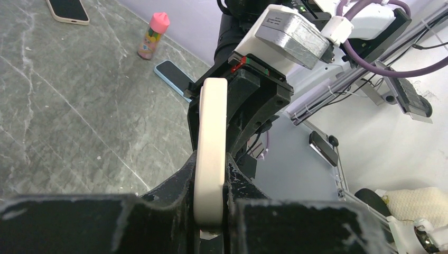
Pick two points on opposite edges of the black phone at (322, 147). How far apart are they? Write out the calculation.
Actual size ≈ 15.8 cm
Edge pixels: (309, 134), (337, 162)
Apparent size = √((337 - 309)² + (162 - 134)²) = 40 px
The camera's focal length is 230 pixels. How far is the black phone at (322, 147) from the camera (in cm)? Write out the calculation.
Depth = focal length · actual size / apparent size = 230 · 15.8 / 40 = 90.8 cm
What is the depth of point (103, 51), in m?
0.55
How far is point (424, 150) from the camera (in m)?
1.25
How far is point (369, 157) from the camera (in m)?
1.34
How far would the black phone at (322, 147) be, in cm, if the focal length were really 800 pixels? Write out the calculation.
Depth = focal length · actual size / apparent size = 800 · 15.8 / 40 = 316.0 cm
